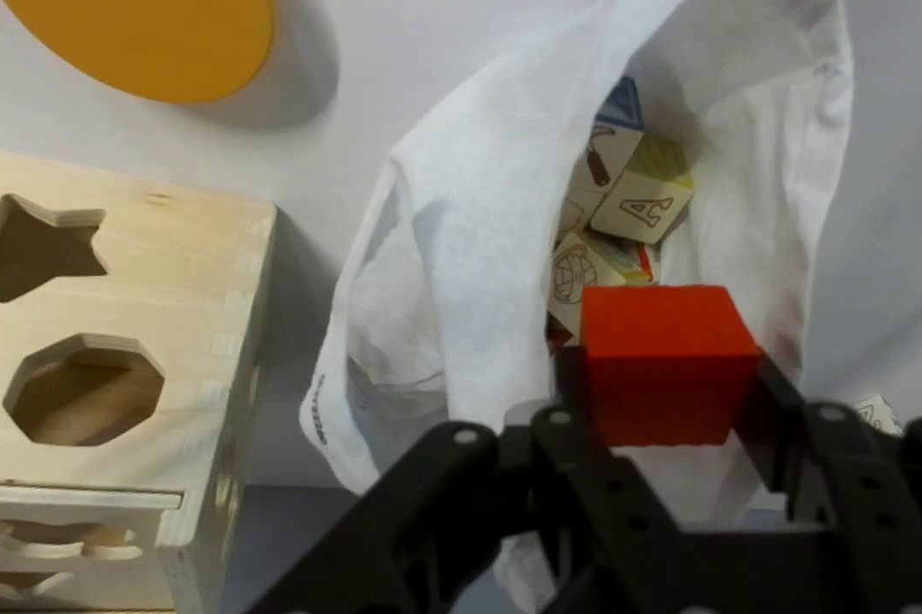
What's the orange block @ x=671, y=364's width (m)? 0.041 m
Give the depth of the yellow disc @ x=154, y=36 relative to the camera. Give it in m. It's roughly 0.185 m from the lens.
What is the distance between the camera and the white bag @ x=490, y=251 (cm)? Roughly 16.4 cm.
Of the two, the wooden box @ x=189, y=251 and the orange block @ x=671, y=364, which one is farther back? The wooden box is further.
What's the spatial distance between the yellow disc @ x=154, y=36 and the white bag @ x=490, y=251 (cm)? roughly 12.1 cm
